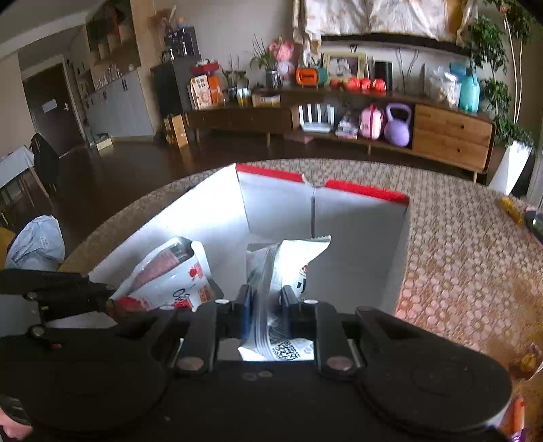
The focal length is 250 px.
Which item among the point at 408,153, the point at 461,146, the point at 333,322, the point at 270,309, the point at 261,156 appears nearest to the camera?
the point at 333,322

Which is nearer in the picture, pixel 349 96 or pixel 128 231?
pixel 128 231

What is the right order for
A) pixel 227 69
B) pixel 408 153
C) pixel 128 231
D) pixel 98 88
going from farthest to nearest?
pixel 98 88
pixel 227 69
pixel 408 153
pixel 128 231

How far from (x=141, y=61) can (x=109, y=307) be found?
305.1cm

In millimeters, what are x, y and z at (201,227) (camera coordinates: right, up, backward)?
(-74, 5, -282)

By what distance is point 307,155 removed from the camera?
1715 millimetres

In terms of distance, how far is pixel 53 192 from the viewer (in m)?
2.310

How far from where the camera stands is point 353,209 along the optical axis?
248mm

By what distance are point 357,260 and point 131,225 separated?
1.296 ft

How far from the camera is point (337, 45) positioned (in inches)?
55.17

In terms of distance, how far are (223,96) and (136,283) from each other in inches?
90.81

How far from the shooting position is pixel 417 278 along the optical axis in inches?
10.29

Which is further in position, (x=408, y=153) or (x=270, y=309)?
(x=408, y=153)

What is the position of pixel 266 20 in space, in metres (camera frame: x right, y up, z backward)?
(-0.005, 1.677, -1.500)

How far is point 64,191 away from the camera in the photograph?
7.223ft

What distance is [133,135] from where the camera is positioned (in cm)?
297.0

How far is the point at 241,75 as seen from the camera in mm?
1960

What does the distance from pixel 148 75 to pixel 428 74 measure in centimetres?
271.8

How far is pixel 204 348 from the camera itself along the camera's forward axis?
0.205 ft

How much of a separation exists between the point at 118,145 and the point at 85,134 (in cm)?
170.6

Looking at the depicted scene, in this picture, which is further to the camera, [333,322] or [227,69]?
[227,69]

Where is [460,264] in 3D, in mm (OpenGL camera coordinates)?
(255, -43, -261)

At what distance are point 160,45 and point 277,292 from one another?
306.8 cm
